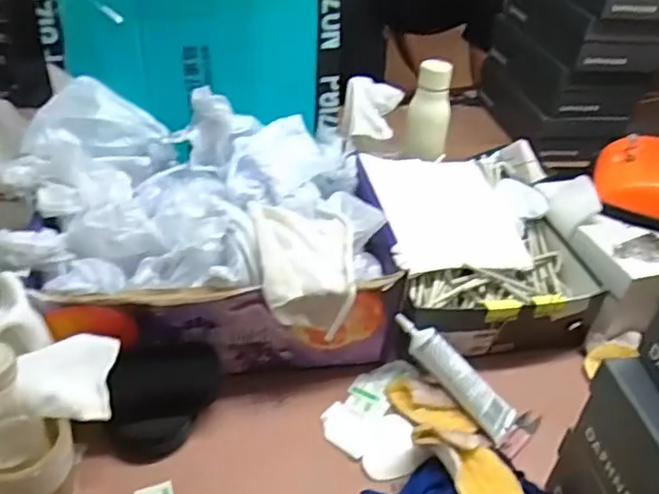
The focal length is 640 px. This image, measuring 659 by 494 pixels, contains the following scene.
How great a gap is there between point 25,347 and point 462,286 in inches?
19.51

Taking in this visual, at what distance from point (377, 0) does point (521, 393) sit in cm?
169.3

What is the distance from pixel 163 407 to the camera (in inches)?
26.13

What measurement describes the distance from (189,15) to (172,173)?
190 millimetres

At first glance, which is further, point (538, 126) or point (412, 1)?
point (412, 1)

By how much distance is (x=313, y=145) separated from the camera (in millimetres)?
868

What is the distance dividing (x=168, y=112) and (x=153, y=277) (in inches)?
10.13

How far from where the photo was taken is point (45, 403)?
586mm

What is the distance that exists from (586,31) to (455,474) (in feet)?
2.51

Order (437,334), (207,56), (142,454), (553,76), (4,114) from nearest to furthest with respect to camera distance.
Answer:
1. (142,454)
2. (437,334)
3. (207,56)
4. (4,114)
5. (553,76)

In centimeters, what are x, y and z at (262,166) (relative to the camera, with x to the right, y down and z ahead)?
(-8.2, -9.8, 78.5)

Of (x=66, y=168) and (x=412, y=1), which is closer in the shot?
(x=66, y=168)

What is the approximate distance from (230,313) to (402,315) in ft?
0.64

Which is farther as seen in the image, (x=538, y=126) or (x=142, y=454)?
(x=538, y=126)

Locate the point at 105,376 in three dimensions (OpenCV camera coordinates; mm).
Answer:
(-215, 124, 618)

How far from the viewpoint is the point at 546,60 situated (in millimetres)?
1162

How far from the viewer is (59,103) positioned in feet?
2.54

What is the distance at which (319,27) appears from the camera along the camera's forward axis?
81.2cm

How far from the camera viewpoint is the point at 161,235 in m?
0.69

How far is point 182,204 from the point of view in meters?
0.75

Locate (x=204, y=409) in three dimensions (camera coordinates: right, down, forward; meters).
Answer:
(-0.132, 0.172, 0.685)

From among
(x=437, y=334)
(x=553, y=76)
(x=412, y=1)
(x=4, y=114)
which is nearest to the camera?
(x=437, y=334)

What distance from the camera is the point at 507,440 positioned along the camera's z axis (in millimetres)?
703
